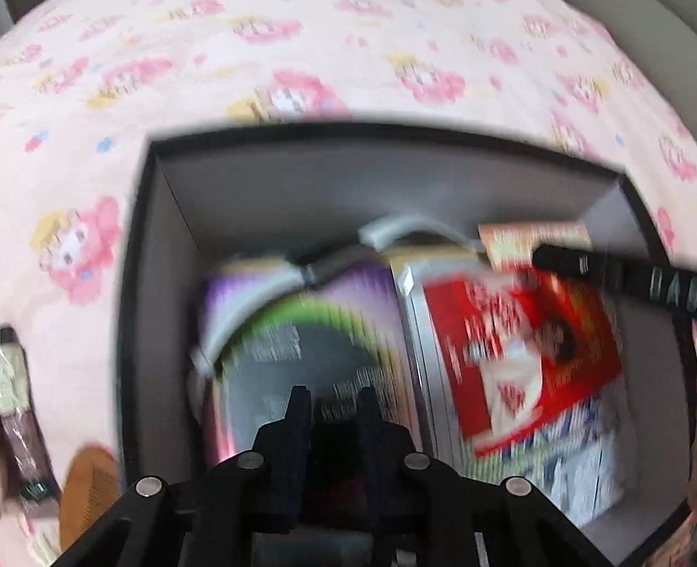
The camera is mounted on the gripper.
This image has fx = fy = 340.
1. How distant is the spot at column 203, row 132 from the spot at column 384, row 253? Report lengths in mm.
119 mm
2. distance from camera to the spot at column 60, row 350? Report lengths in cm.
16 cm
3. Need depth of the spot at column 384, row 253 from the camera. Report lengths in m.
0.20 m
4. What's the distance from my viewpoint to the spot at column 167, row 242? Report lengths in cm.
14 cm
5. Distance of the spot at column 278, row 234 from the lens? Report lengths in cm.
20 cm
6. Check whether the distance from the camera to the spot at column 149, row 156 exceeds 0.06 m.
yes
